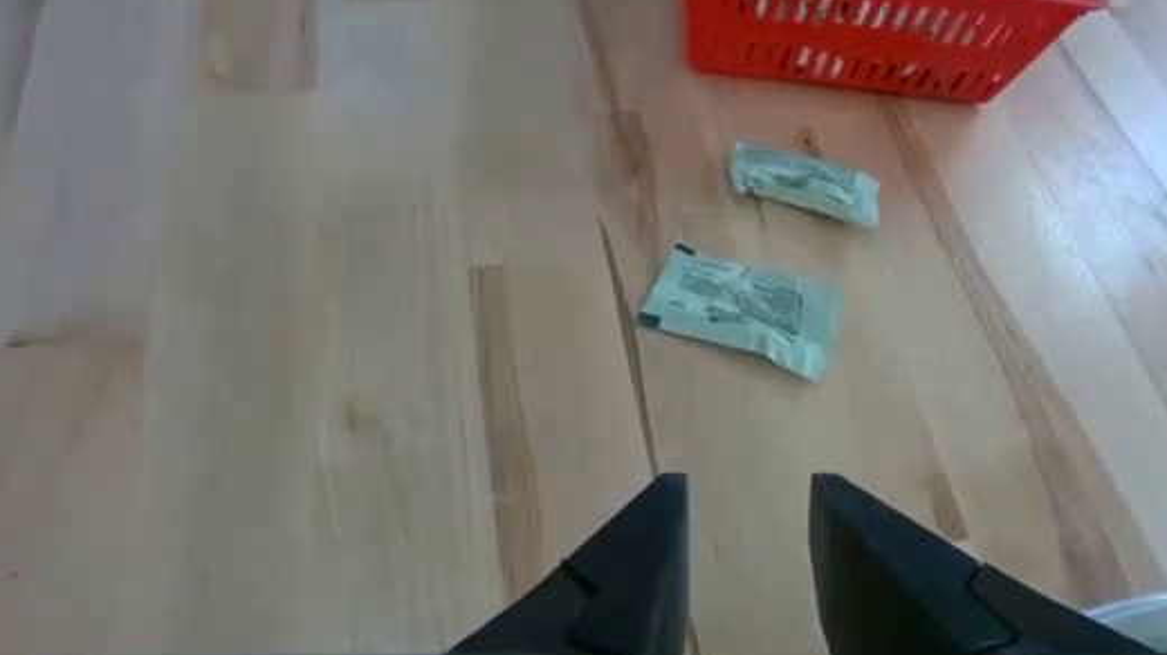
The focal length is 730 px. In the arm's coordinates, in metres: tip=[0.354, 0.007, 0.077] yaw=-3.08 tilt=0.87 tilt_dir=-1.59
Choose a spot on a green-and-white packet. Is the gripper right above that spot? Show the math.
Green-and-white packet: at (741, 306)
Spot straight below the gripper: (701, 630)
Gap right in the picture: about 0.011 m
Gap up in the picture: about 0.098 m
Picture right, in the arm's axes = (cos(yaw), sin(yaw)) = (cos(-3.08), sin(-3.08)) = (-0.998, -0.062)
Picture up, in the arm's axes = (-sin(yaw), cos(yaw)) = (0.062, -0.998)
Move = gap right * picture right + gap up * picture up = 0.011 * (-0.998, -0.062) + 0.098 * (0.062, -0.998) = (-0.005, -0.098) m
New position = tip + move = (0.354, 0.007) + (-0.005, -0.098) = (0.349, -0.091) m
Distance to move = sqrt((-0.005)^2 + (-0.098)^2) = 0.098 m
Lined up (within 0.02 m)? 0.098 >= 0.02, so no
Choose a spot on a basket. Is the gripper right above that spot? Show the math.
Basket: at (932, 43)
Spot straight below the gripper: (701, 630)
Gap right in the picture: about 0.081 m
Gap up in the picture: about 0.201 m
Picture right, in the arm's axes = (cos(yaw), sin(yaw)) = (cos(-3.08), sin(-3.08)) = (-0.998, -0.062)
Picture up, in the arm's axes = (-sin(yaw), cos(yaw)) = (0.062, -0.998)
Move = gap right * picture right + gap up * picture up = 0.081 * (-0.998, -0.062) + 0.201 * (0.062, -0.998) = (-0.068, -0.206) m
New position = tip + move = (0.354, 0.007) + (-0.068, -0.206) = (0.286, -0.199) m
Distance to move = sqrt((-0.068)^2 + (-0.206)^2) = 0.217 m
Lined up (within 0.02 m)? 0.217 >= 0.02, so no
